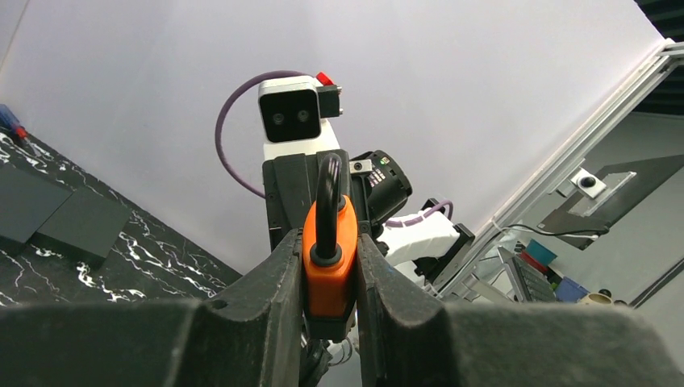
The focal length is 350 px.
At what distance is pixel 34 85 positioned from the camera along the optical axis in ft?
2.334

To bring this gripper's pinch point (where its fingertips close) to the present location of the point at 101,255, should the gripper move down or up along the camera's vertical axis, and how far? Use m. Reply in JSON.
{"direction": "down", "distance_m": 0.077}

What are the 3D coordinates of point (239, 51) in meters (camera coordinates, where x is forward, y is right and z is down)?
(0.683, -0.188, -0.287)

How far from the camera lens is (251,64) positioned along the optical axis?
69.0cm

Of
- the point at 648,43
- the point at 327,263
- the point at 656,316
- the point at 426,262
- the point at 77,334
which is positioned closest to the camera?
the point at 77,334

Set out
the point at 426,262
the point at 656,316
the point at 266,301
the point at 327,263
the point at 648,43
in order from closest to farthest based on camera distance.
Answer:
the point at 266,301 → the point at 327,263 → the point at 426,262 → the point at 648,43 → the point at 656,316

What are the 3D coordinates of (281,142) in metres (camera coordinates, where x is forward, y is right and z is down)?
(0.261, -0.041, -0.041)

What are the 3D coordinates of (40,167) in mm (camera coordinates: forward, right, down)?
(651, -558, -56)

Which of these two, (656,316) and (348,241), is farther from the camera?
(656,316)

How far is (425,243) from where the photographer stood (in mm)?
466

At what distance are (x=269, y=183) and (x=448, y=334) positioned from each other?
214mm

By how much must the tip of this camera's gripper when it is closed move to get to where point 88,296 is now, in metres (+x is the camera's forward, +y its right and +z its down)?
(0.360, -0.363, 0.129)

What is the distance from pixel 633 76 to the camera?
68.5cm

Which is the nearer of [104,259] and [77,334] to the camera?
[77,334]

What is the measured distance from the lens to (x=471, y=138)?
73.0 centimetres

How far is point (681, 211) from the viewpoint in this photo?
93.19 inches

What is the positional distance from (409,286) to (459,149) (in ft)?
2.316

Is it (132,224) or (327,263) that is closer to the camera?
(327,263)

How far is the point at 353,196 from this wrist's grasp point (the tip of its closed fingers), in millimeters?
110

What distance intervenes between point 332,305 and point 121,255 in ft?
2.045

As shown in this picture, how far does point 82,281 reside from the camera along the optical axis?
1.712ft

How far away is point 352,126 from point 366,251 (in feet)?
2.054

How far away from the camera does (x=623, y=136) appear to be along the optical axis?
3103 mm

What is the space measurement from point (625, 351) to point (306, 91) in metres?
0.231

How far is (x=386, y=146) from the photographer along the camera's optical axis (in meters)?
0.733

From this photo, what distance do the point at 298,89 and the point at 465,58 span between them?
0.554m

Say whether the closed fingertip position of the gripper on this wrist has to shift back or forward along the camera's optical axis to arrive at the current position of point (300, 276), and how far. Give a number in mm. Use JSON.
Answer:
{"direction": "back", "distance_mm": 32}
